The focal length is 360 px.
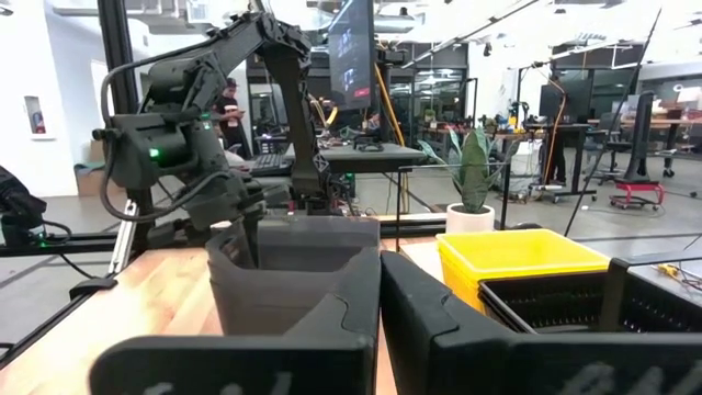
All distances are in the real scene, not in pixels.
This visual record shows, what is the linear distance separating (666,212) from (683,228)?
541 millimetres

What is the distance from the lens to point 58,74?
428.5 centimetres

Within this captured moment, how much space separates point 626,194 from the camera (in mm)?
3569

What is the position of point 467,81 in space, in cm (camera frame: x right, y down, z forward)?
(163.7, -163.0, 490.4)

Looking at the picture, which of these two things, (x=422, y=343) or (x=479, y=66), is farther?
(x=479, y=66)

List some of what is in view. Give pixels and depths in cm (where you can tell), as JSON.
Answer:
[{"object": "black perforated basket", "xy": [580, 302], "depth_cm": 35.9}, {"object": "dark grey translucent basket", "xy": [292, 273]}, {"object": "yellow basket", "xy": [521, 258], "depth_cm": 46.6}]

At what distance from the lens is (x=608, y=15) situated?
445.7 cm

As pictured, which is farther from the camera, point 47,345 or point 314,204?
point 314,204

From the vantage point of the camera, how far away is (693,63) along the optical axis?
4.363 metres

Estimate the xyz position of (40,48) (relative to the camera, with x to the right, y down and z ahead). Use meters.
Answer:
(-3.647, -1.768, 4.131)

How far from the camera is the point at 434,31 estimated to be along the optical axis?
192.84 inches

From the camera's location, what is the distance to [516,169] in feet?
13.332

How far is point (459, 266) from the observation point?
37.6 cm

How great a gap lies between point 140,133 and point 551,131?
4103 mm

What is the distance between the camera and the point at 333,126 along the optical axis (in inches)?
63.64

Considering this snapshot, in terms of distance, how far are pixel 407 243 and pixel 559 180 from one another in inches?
149.57

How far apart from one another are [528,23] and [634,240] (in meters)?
3.290

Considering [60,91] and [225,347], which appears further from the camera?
[60,91]
